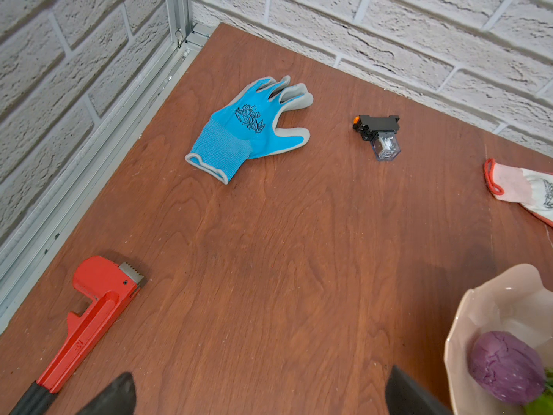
Suppose the gripper grabbed at its current spot and missed the purple fruit seen at (505, 363); from the camera's view, was the miss to the right or left of the purple fruit seen at (505, 363)?
Left
After turning the printed photo 180 degrees, which side of the purple fruit seen at (505, 363) is the blue glove on, left or right?
Right
Packing a shelf left to right in the order shown in the photo, does the bumpy green fruit seen at (547, 412) go in before or after the blue glove?
After
If you were moving the scalloped pale bowl seen at (512, 302) instead, would you move it right or left, as the camera sees it, to put it dead centre?
Left
